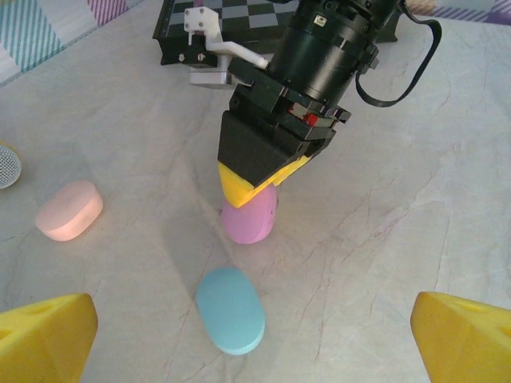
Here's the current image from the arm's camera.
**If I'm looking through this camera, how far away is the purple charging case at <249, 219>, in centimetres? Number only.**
24.9

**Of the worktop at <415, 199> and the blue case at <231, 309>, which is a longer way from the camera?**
worktop

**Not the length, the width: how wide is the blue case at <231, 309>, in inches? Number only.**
1.6

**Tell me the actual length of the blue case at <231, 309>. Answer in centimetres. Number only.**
6.1

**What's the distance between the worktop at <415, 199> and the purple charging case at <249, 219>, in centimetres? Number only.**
15.7

